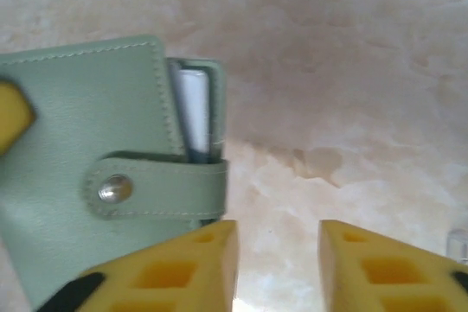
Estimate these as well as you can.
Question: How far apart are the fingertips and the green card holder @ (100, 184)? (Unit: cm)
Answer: ~6.5 cm

